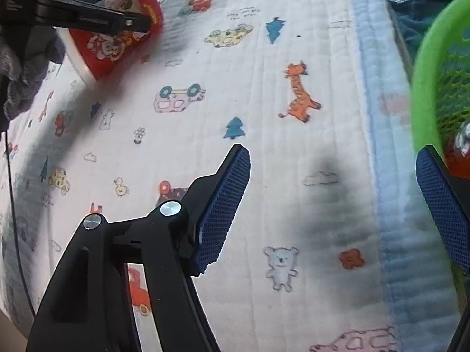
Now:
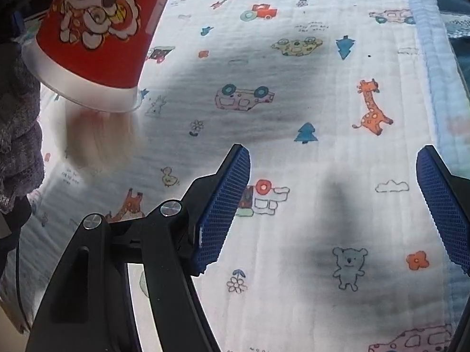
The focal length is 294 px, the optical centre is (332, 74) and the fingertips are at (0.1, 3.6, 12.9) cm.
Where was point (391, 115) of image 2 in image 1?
[319, 99]
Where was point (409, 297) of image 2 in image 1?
[346, 298]
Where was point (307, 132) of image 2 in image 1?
[235, 127]
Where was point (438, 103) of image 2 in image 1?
[371, 80]
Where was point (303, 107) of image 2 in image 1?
[232, 101]
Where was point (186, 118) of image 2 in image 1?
[131, 126]
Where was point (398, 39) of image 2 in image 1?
[330, 13]
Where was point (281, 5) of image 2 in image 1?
out of view
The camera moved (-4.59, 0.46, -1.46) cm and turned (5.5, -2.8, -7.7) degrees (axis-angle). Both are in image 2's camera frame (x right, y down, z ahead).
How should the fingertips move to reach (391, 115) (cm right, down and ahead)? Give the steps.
In image 1: (319, 99)
Lens distortion: small
Without the rotation = (319, 99) rotated by (-5.5, 2.8, 7.7) degrees = (328, 127)
Disparity in x = 328 - 391 = -63 px
Pixels from centre = 328 - 332 = -4 px
Depth = (focal length * move right - pixels from centre * move ahead) / disparity = (294 * (-4.59) - (-4) * (-1.46)) / (-63) = (-1349.46 - 5.84) / (-63) = -1355.3 / (-63) = 21.5 cm
Right of the camera = (x - centre x) * depth / focal length = (391 - 332) * 21.5 / 294 = 4.3 cm
Down from the camera = (y - centre y) * depth / focal length = (115 - 74) * 21.5 / 294 = 3.0 cm
Offset = (right, down, depth) - fingertips = (4.3, 3.0, 21.5) - (0.1, 3.6, 12.9) = (4.2, -0.6, 8.6) cm
Between the fingers? no
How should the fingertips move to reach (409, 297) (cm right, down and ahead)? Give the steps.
In image 1: (346, 298)
Lens distortion: too large to triangulate
Estimated depth ~ 12.1 cm
Right of the camera ~ 4.2 cm
Down from the camera ~ 12.1 cm
Offset = (right, down, depth) - fingertips = (4.2, 12.1, 12.1) - (0.1, 3.6, 12.9) = (4.1, 8.5, -0.8) cm
Between the fingers? no
